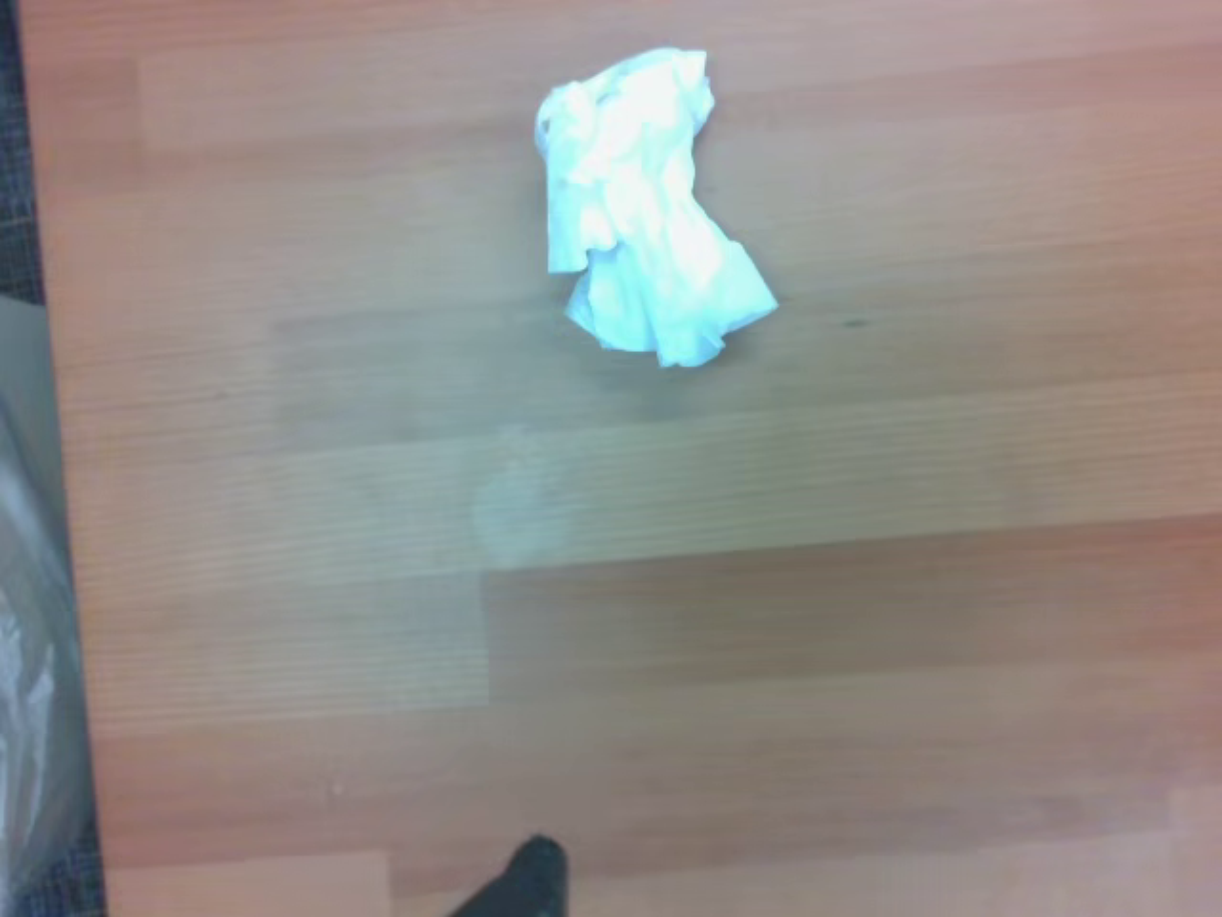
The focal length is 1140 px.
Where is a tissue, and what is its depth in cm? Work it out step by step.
Location: (646, 205)
Endpoints: (601, 73), (685, 365)
Span in pixels = √((685 - 601)² + (365 - 73)²) = 304 px
True span ≈ 9.2 cm
Depth = focal length · true span / span in pixels = 1140 · 9.2 / 304 = 34.5 cm
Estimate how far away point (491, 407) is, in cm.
36.0
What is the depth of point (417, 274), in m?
0.36
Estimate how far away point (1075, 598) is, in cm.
36.0
